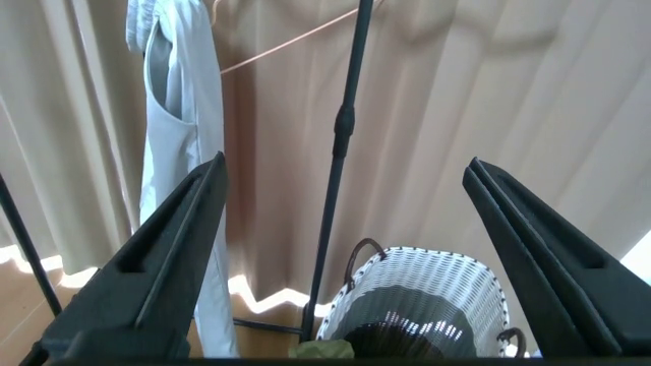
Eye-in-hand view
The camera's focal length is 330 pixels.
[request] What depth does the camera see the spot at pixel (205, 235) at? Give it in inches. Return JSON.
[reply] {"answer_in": 5.7}
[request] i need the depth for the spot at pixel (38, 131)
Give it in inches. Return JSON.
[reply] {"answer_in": 31.1}
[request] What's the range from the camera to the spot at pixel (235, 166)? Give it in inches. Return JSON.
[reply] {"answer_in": 33.6}
